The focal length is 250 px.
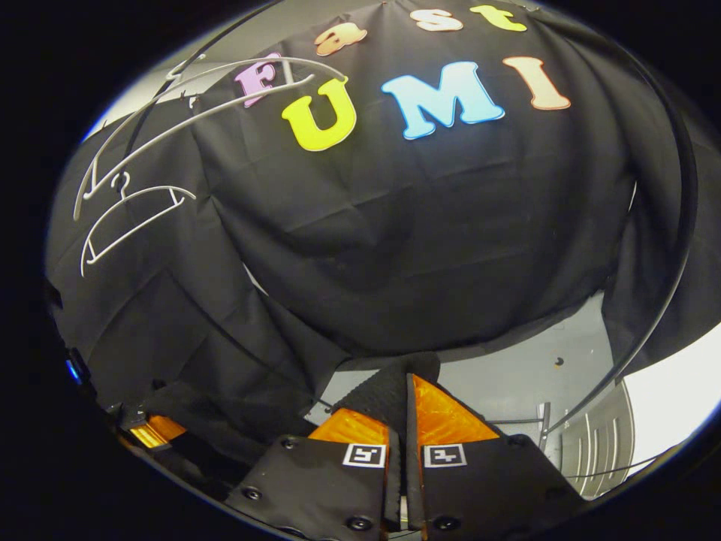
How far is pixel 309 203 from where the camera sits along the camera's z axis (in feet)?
2.611

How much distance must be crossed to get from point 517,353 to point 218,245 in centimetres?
131.9

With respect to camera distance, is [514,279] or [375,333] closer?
[514,279]

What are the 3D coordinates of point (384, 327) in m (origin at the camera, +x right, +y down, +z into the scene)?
(0.086, 0.250, 0.895)

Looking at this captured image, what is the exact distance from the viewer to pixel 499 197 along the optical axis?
62.5 cm

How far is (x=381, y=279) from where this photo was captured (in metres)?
0.824

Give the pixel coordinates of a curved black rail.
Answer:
[689,191]

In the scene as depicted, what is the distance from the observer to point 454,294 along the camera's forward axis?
31.27 inches

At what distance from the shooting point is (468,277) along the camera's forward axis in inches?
29.81

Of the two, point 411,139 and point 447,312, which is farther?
point 447,312

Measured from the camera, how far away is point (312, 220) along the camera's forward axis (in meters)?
0.809

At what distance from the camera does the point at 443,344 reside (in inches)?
35.68

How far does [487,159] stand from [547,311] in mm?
739

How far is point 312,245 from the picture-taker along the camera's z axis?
2.741ft

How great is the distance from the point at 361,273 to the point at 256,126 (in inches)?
33.13

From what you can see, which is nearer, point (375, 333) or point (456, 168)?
point (456, 168)

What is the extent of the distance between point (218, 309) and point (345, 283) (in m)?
0.509

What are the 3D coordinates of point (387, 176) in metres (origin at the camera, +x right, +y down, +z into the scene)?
(0.075, -0.342, 0.712)
